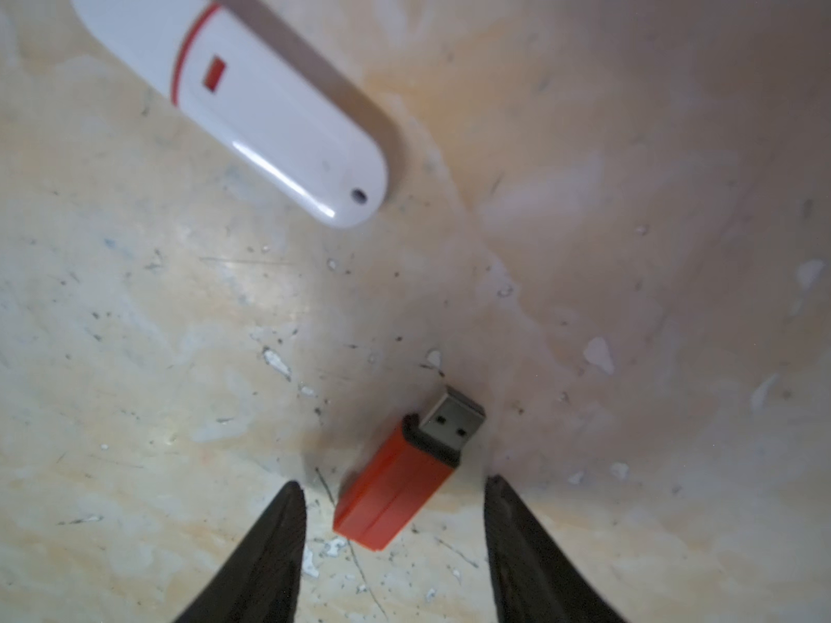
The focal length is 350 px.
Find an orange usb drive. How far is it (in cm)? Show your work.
Position in the image: (417, 459)
Edges: (381, 447), (435, 492)
Apparent size = √((435 − 381)² + (492 − 447)²) = 70 px
Physical size ≈ 1.8 cm
Depth = focal length × physical size / apparent size = 350 × 1.8 / 70 = 9.0 cm
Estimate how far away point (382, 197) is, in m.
0.07
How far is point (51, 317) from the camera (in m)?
0.09
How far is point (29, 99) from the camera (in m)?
0.07
